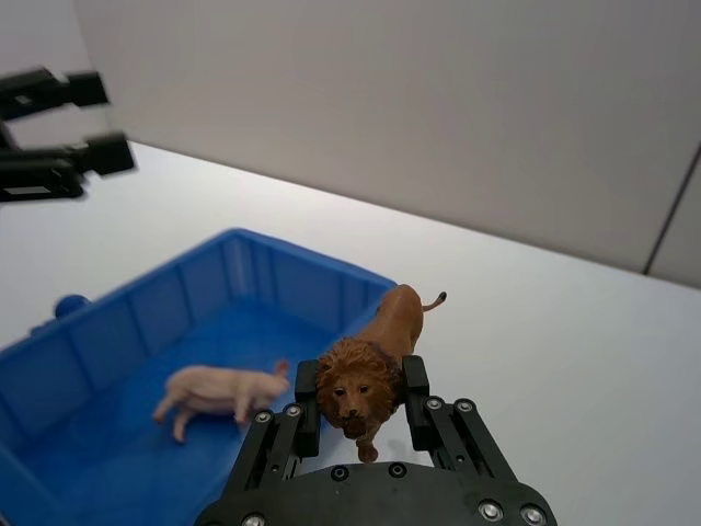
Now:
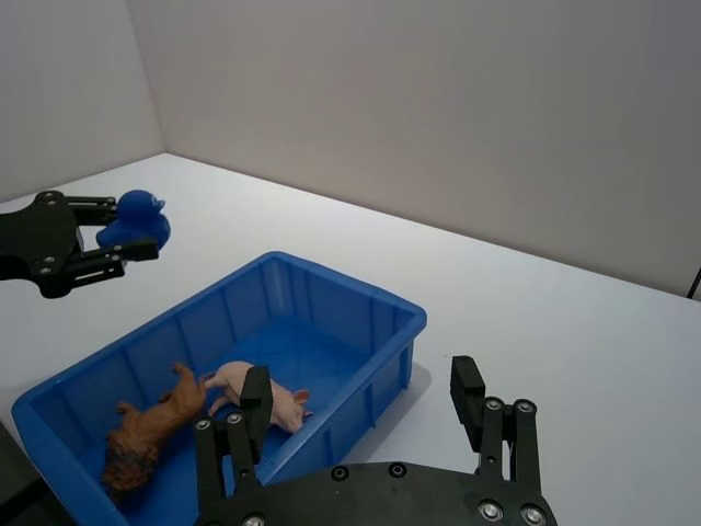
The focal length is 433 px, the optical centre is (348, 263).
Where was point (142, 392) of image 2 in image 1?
[89, 380]
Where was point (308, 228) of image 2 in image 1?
[268, 211]
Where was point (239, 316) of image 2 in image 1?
[197, 297]
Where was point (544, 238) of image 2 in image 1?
[508, 219]
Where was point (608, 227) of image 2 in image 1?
[569, 207]
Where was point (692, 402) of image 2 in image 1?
[654, 371]
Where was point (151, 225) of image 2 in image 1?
moved
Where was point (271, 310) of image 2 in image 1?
[231, 292]
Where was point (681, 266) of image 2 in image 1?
[637, 244]
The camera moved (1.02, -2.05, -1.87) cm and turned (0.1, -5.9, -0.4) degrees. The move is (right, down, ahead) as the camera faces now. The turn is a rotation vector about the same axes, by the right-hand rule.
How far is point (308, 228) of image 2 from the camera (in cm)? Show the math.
In image 1: (268, 211)
Lens distortion: small
With the camera's turn undone = (268, 211) rotated by (-0.1, 5.9, 0.4) degrees = (314, 212)
Parallax in y = 212 - 228 = -16 px
Pixels from centre = 212 - 263 = -51 px
Depth = (focal length · move down - pixels from centre · move ahead) / parallax = (433 · (-2.05) - (-51) · (-1.87)) / (-16) = (-887.65 - 95.37) / (-16) = -983.02 / (-16) = 61.4 cm
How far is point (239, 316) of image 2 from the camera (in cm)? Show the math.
In image 1: (197, 297)
Lens distortion: small
With the camera's turn undone = (197, 297) rotated by (-0.1, 5.9, 0.4) degrees = (245, 296)
Parallax in y = 296 - 316 = -20 px
Pixels from centre = 296 - 263 = 33 px
Depth = (focal length · move down - pixels from centre · move ahead) / parallax = (433 · (-2.05) - 33 · (-1.87)) / (-20) = (-887.65 - (-61.71)) / (-20) = -825.94 / (-20) = 41.3 cm
